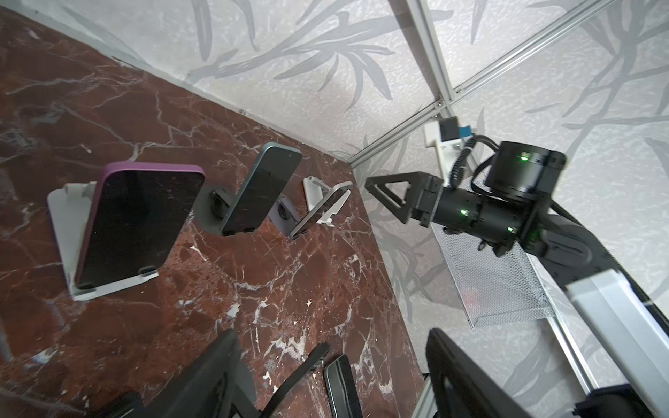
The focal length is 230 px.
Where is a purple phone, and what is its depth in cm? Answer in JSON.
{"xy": [145, 195], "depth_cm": 18.4}
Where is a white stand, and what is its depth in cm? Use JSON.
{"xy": [68, 201], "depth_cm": 23.9}
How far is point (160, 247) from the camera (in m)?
0.24
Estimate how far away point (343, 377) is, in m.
0.44
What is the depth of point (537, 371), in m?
0.61
